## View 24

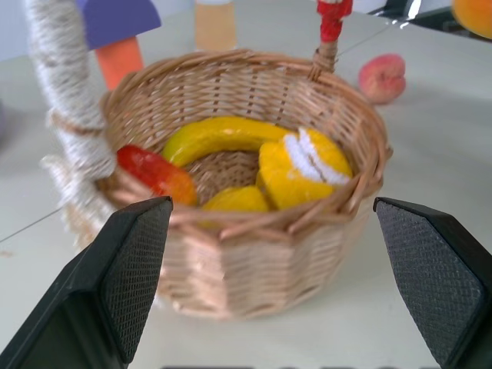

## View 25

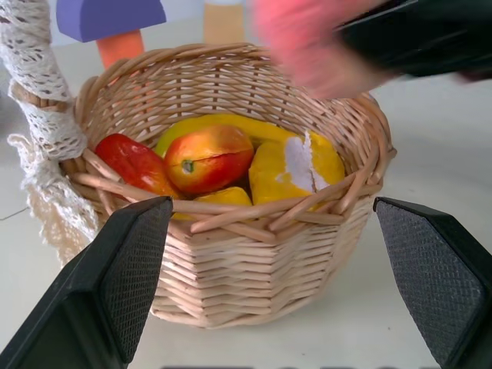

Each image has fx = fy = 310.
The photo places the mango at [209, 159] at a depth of 203 mm.
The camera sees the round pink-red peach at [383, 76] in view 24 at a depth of 374 mm.
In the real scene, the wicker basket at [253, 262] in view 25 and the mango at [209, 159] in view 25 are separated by 87 mm, point to point.
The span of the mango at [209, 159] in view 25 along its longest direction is 66 mm.
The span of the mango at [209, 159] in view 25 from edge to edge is 44 mm.
